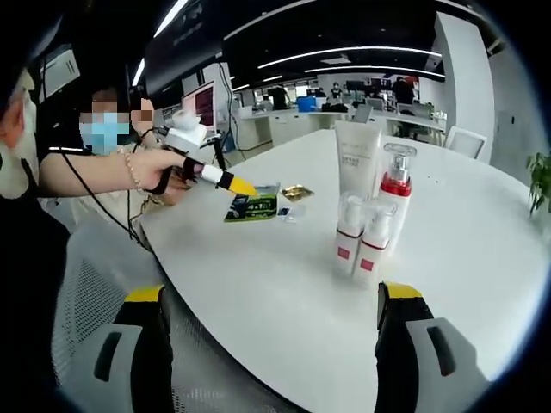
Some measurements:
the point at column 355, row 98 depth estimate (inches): 173
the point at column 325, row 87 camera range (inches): 185
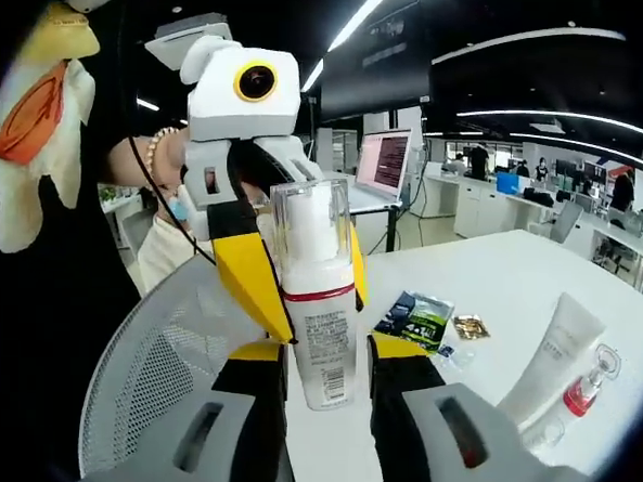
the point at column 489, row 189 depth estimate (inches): 86
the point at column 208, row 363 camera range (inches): 9
